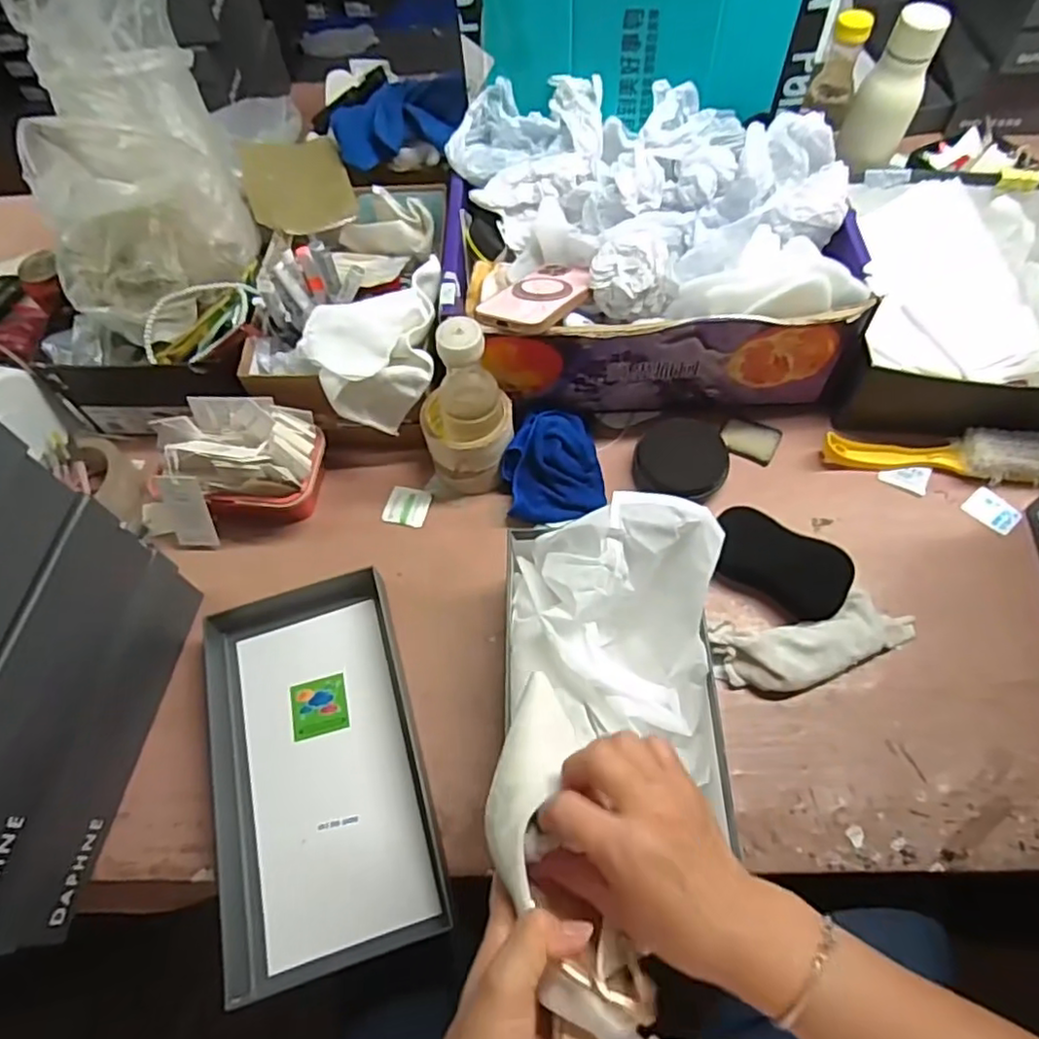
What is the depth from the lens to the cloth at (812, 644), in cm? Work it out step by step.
Edges: (713, 670), (914, 619)
Actual size across the line of sight ≈ 18.0 cm
Apparent size = √((914 - 713)² + (670 - 619)²) = 207 px
Focal length ≈ 650 px
Depth = focal length × actual size / apparent size = 650 × 18.0 / 207 = 56.5 cm
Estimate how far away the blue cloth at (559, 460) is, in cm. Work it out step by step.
Edges: (553, 410), (553, 525)
Actual size across the line of sight ≈ 11.7 cm
Apparent size = 525 - 410 = 115 px
Depth = focal length × actual size / apparent size = 650 × 11.7 / 115 = 66.1 cm
